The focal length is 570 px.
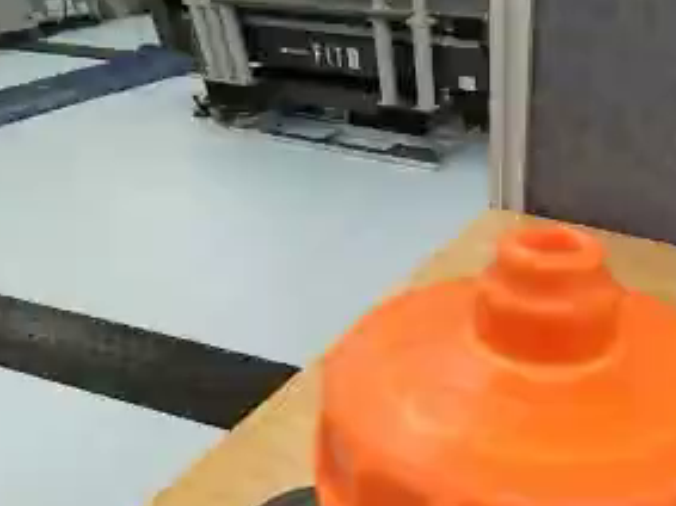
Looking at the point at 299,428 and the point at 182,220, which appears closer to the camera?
the point at 299,428

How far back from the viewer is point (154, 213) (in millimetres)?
2757

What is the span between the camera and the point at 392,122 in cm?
315.2

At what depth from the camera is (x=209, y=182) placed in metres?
3.019

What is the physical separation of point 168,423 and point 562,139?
125.7 centimetres

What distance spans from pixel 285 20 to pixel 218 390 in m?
2.016

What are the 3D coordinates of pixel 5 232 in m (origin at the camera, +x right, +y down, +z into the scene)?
(-1.230, -0.030, 2.746)

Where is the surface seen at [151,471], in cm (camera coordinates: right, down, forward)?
(-42.7, 50.9, 141.8)

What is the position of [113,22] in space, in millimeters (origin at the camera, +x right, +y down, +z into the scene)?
(-1999, -2083, 7002)

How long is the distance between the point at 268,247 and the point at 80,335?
0.687m

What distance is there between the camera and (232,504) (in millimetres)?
382

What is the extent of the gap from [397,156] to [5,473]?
6.934ft

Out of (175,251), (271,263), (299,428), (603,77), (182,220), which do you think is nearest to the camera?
(299,428)

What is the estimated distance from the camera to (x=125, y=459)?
1.471 metres

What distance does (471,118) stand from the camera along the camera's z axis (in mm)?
3137

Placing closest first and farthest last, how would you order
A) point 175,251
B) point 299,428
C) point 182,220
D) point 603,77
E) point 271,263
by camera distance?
1. point 299,428
2. point 603,77
3. point 271,263
4. point 175,251
5. point 182,220

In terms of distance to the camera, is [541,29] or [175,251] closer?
[541,29]

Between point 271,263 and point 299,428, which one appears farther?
point 271,263

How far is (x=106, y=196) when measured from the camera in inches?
117.00

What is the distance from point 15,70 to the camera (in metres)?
5.336

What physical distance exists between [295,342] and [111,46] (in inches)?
190.23

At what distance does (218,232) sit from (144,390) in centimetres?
93.9

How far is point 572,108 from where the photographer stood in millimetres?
651
